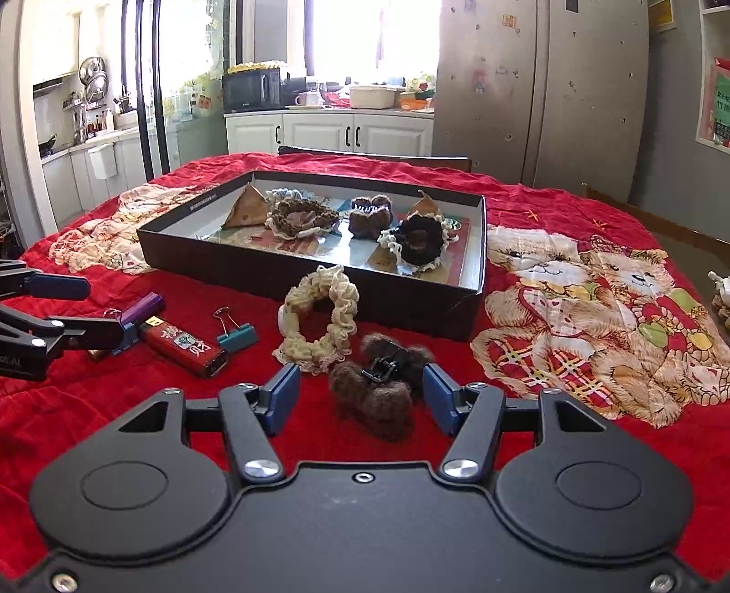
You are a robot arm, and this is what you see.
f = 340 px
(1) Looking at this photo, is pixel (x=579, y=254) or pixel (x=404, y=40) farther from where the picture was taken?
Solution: Pixel (x=404, y=40).
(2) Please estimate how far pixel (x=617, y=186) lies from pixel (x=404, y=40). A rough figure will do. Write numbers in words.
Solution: One hundred fifty-five centimetres.
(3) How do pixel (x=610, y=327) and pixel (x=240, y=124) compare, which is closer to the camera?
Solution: Pixel (x=610, y=327).
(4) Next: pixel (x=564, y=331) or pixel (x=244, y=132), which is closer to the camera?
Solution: Pixel (x=564, y=331).
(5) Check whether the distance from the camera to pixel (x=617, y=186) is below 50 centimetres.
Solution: No.
